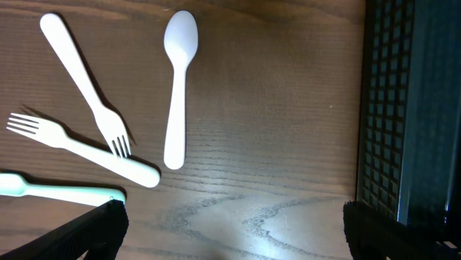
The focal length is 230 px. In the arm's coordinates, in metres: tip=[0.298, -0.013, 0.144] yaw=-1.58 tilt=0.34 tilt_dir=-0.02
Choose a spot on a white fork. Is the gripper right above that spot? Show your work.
White fork: at (42, 130)
Spot straight below the gripper: (230, 145)
Error right in the image ≈ -0.200 m
Error up in the image ≈ 0.014 m
Image right, in the arm's axes = (cos(yaw), sin(yaw)) = (cos(-1.58), sin(-1.58)) = (-0.009, -1.000)
Image up, in the arm's axes = (-sin(yaw), cos(yaw)) = (1.000, -0.009)
Move = error right · image right + error up · image up = -0.200 · (-0.009, -1.000) + 0.014 · (1.000, -0.009) = (0.016, 0.200) m
New position = tip + move = (0.298, -0.013) + (0.016, 0.200) = (0.314, 0.187) m
Distance to move = √(0.016² + 0.200²) = 0.201 m
Lined up (within 0.02 m)? 0.201 ≥ 0.02, so no
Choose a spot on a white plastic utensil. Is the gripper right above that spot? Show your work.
White plastic utensil: at (181, 32)
Spot straight below the gripper: (230, 145)
Error right in the image ≈ -0.050 m
Error up in the image ≈ 0.114 m
Image right, in the arm's axes = (cos(yaw), sin(yaw)) = (cos(-1.58), sin(-1.58)) = (-0.009, -1.000)
Image up, in the arm's axes = (-sin(yaw), cos(yaw)) = (1.000, -0.009)
Move = error right · image right + error up · image up = -0.050 · (-0.009, -1.000) + 0.114 · (1.000, -0.009) = (0.114, 0.049) m
New position = tip + move = (0.298, -0.013) + (0.114, 0.049) = (0.412, 0.036) m
Distance to move = √(0.114² + 0.049²) = 0.124 m
Lined up (within 0.02 m)? 0.124 ≥ 0.02, so no
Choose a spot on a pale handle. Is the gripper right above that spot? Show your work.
Pale handle: at (55, 31)
Spot straight below the gripper: (230, 145)
Error right in the image ≈ -0.176 m
Error up in the image ≈ 0.113 m
Image right, in the arm's axes = (cos(yaw), sin(yaw)) = (cos(-1.58), sin(-1.58)) = (-0.009, -1.000)
Image up, in the arm's axes = (-sin(yaw), cos(yaw)) = (1.000, -0.009)
Move = error right · image right + error up · image up = -0.176 · (-0.009, -1.000) + 0.113 · (1.000, -0.009) = (0.115, 0.175) m
New position = tip + move = (0.298, -0.013) + (0.115, 0.175) = (0.413, 0.162) m
Distance to move = √(0.115² + 0.175²) = 0.209 m
Lined up (within 0.02 m)? 0.209 ≥ 0.02, so no
